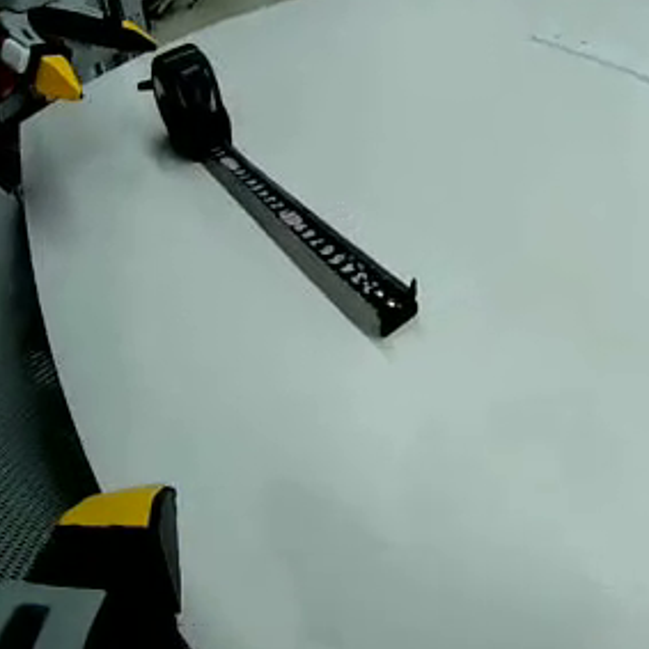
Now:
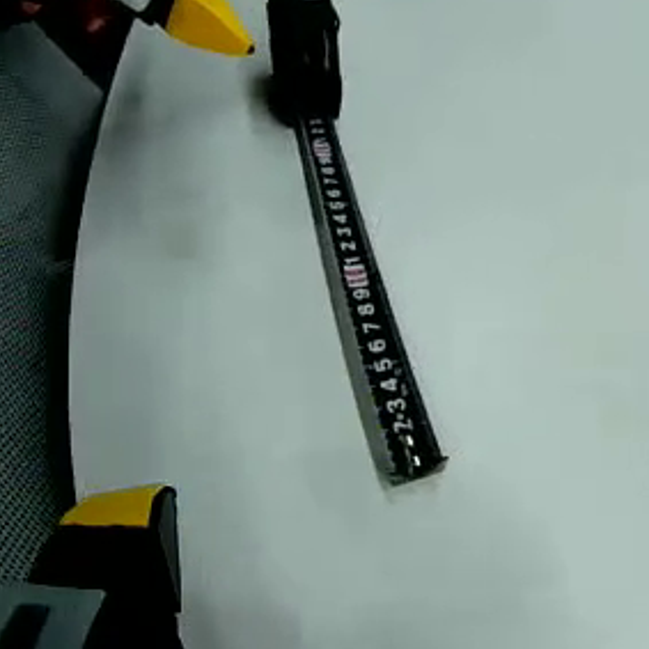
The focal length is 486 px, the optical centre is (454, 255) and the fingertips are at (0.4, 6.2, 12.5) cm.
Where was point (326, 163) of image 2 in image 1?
[238, 168]
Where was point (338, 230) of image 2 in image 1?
[273, 206]
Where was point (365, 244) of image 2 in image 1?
[293, 205]
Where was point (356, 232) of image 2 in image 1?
[288, 203]
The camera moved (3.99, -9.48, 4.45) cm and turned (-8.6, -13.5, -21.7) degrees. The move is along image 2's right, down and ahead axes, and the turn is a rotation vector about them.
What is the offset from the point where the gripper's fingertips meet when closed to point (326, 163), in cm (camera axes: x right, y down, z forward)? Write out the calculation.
Same point in image 1: (238, 168)
Lens distortion: too large to triangulate
Depth ≈ 28.4 cm
Right of the camera ≈ -7.8 cm
Down from the camera ≈ -5.5 cm
Offset = (right, down, depth) − fingertips = (-7.8, -5.5, 28.4) − (0.4, 6.2, 12.5) = (-8.2, -11.7, 15.9) cm
Between the fingers? no
